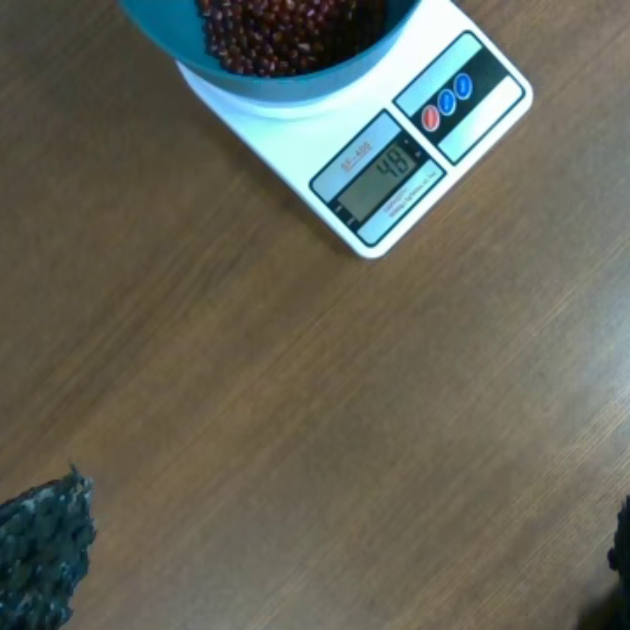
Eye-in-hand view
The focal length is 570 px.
Prompt: How far left or right, up or down, and forward or back must the fingertips move to reach the white scale near (371, 149)?
Response: Right: 0.005 meters, up: 0.010 meters and forward: 0.287 meters.

